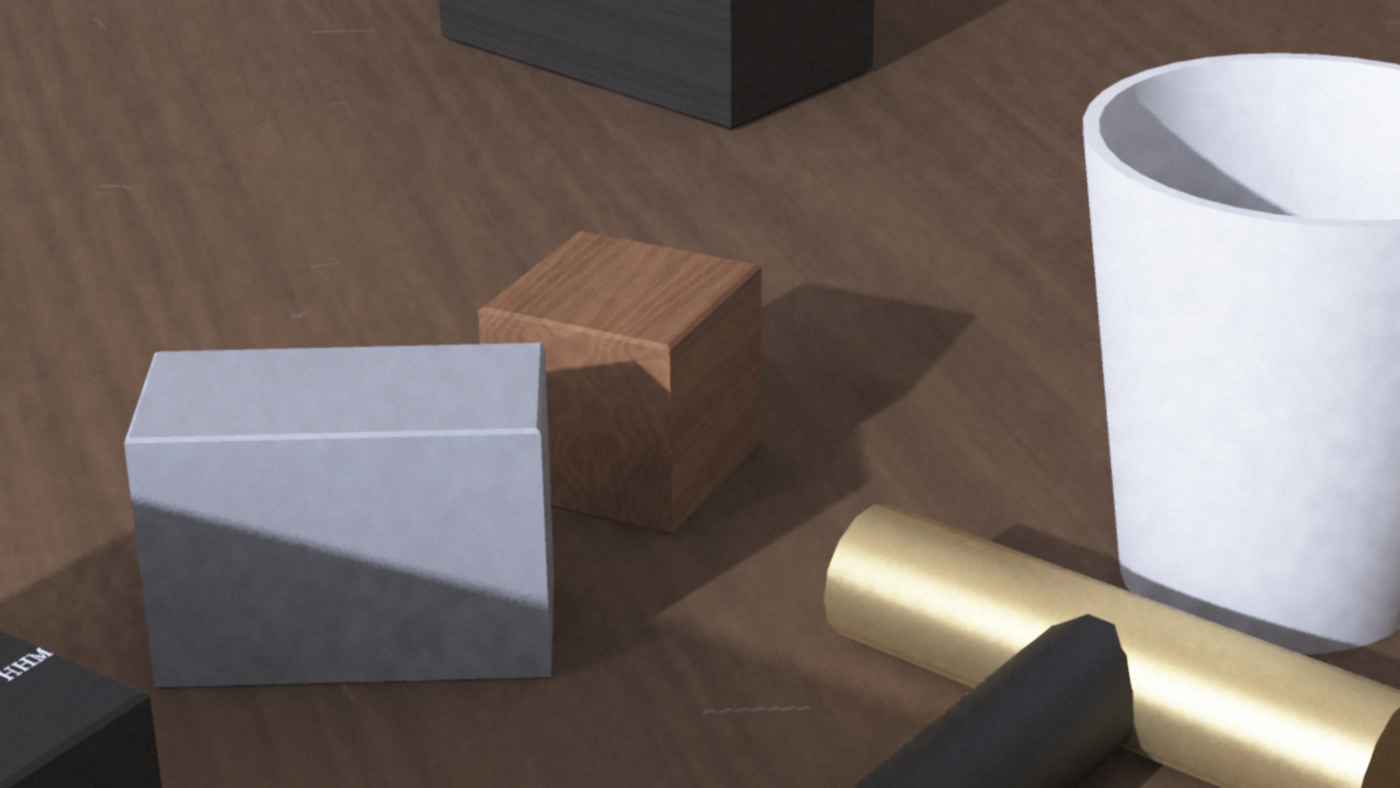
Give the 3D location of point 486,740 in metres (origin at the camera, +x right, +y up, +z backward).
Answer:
(-0.039, -0.064, -0.483)

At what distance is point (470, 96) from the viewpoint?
0.777m

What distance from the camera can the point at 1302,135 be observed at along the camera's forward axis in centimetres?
52.9

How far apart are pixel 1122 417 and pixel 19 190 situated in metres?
0.347

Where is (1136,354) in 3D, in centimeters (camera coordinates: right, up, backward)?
(8.2, 0.7, -49.0)

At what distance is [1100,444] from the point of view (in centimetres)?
58.2

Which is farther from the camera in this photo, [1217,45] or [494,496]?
[1217,45]

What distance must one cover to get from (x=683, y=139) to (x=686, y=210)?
0.166ft

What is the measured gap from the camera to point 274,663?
0.497 m

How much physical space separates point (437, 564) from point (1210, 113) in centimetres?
17.9

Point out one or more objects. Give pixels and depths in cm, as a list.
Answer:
- cup [1254,340]: 46.8 cm

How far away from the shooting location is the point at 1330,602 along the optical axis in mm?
499

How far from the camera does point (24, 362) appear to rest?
24.54 inches

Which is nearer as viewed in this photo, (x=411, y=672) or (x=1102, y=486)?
(x=411, y=672)

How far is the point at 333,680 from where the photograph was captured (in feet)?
1.637

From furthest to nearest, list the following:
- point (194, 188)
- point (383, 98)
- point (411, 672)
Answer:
point (383, 98) → point (194, 188) → point (411, 672)

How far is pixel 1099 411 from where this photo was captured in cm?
59.6

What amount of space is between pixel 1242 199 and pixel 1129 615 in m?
0.107
